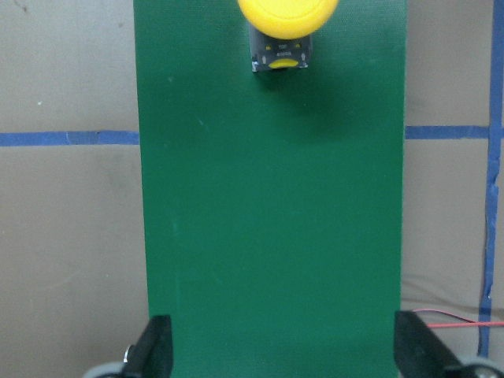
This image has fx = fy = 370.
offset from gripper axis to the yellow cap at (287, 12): 0 inches right; 5 inches up
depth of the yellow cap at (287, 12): 5 inches
